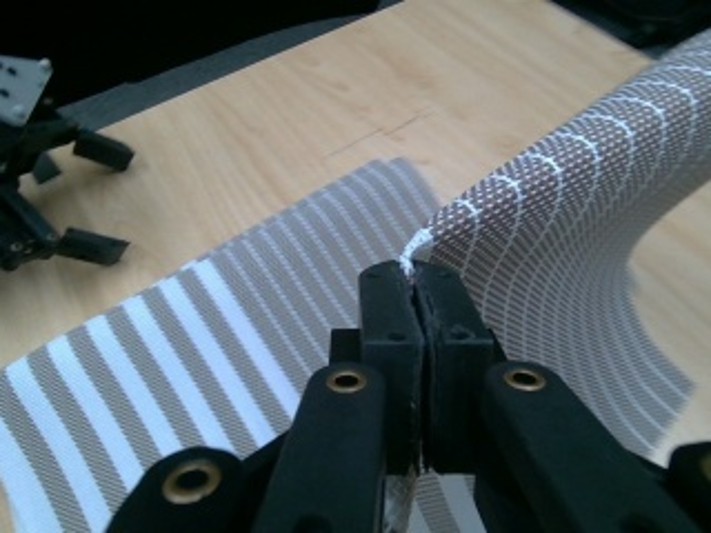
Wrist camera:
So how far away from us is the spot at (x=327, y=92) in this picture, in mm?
It's about 437 mm away.

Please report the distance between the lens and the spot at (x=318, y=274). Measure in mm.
That's 312 mm.

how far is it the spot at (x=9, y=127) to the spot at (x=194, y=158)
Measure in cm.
They're about 13.5 cm apart.

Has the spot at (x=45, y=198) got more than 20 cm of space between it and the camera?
yes

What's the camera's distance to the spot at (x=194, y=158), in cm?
Roughly 40.2 cm.

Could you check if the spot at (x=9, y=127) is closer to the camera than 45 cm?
yes

